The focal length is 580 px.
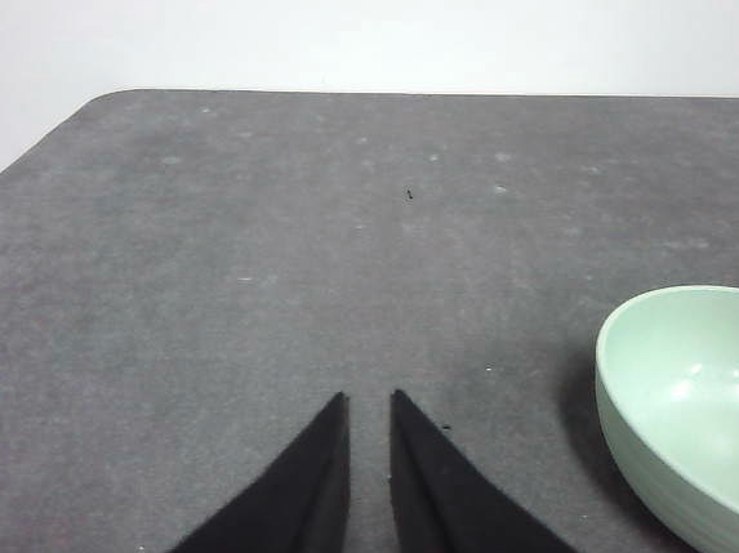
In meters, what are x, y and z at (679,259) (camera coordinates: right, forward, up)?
(0.212, 0.404, 0.012)

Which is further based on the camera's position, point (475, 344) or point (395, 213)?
point (395, 213)

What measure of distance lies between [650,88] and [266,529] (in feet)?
2.555

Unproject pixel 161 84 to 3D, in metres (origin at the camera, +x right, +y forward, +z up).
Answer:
(-0.245, 0.693, 0.228)

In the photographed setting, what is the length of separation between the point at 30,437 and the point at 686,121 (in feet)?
2.200

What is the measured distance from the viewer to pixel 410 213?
45.3 cm

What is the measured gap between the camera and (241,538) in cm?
7.3

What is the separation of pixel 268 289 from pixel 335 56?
1.364 feet

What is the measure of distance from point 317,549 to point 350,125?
564mm

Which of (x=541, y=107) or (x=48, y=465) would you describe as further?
(x=541, y=107)

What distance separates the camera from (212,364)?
1.002 feet

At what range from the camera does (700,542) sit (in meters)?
0.198

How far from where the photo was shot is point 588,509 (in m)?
0.240

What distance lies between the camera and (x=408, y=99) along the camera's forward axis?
0.690 m

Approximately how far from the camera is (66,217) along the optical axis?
436 millimetres

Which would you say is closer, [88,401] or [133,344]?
[88,401]

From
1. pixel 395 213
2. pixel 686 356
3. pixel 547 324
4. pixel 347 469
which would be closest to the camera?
pixel 347 469

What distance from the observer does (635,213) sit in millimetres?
459

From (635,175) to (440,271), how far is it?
0.811 ft

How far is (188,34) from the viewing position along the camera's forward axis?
664 mm

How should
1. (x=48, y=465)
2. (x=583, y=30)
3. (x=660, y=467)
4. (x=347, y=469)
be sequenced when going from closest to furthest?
(x=347, y=469), (x=660, y=467), (x=48, y=465), (x=583, y=30)

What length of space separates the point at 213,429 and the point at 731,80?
74.5cm

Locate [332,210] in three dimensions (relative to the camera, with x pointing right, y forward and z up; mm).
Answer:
(-29, 452, 51)
